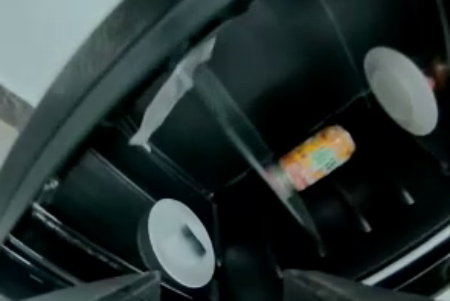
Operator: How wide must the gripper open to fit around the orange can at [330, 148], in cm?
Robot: 6.2 cm wide.
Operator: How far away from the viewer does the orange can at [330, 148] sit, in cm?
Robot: I'd say 31.7 cm.
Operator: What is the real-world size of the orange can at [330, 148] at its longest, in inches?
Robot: About 4.5 in, I think.
